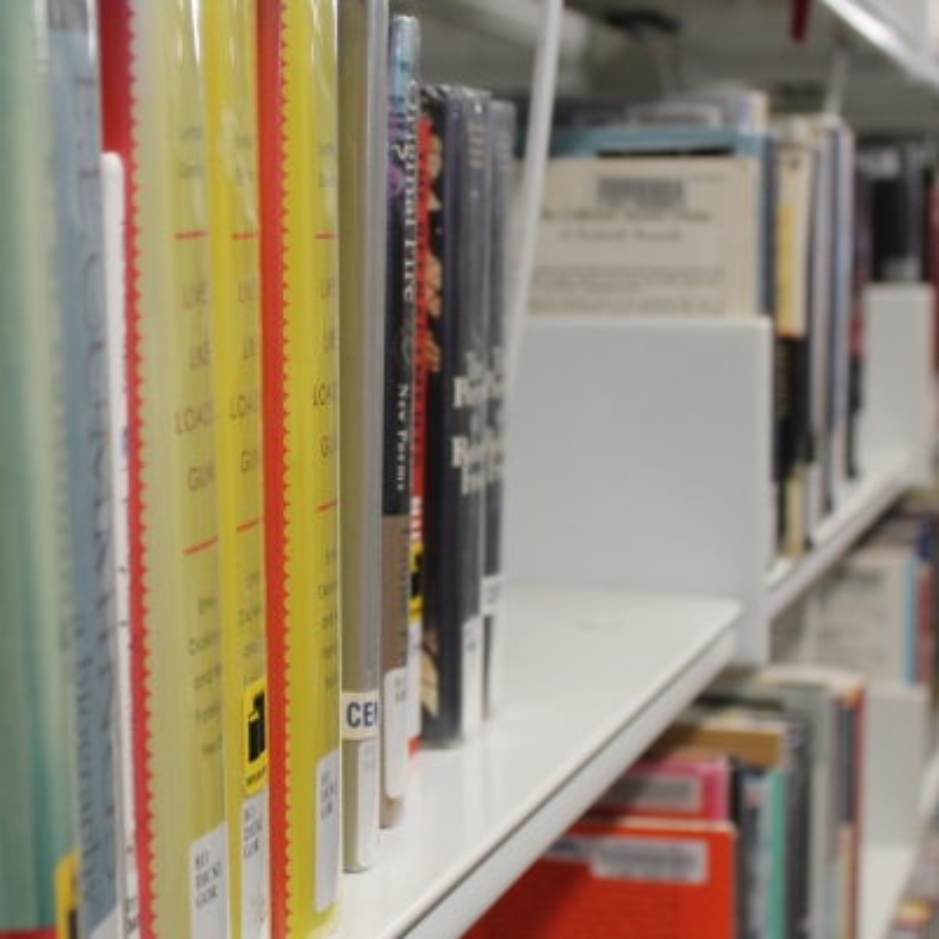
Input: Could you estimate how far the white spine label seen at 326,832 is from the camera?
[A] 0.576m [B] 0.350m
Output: [A]
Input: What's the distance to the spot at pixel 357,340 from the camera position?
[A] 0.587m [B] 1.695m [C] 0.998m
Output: [A]
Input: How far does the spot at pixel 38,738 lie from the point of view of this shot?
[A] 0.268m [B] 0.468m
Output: [B]
